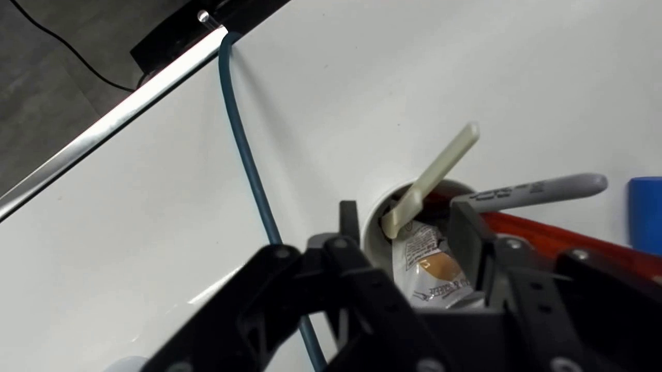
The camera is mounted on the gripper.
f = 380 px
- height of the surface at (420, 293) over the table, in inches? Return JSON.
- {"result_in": 4.6}
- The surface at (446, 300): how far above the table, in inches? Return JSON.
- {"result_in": 4.9}
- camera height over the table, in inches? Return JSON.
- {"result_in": 13.3}
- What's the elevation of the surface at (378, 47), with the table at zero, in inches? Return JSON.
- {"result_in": 0.0}
